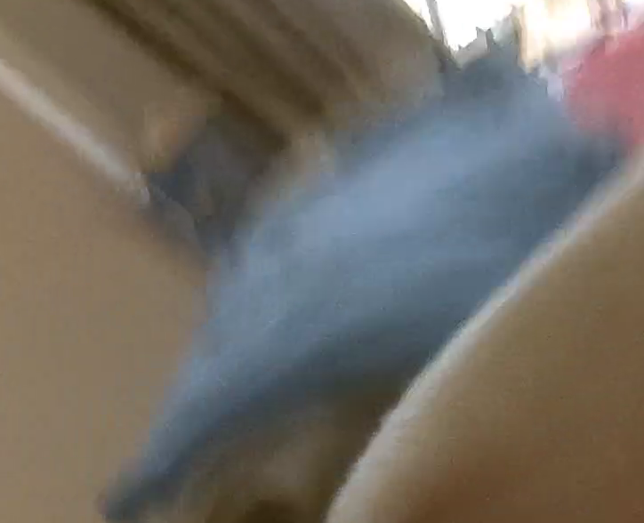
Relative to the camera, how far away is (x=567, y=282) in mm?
132

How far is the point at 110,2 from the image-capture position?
6.533 ft

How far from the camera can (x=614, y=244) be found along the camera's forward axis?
13.3cm

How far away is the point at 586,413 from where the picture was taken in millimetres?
143

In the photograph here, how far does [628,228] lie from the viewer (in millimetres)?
133

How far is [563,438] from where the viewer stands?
144 millimetres

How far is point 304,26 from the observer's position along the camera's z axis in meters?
2.267

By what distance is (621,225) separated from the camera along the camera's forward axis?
0.435ft
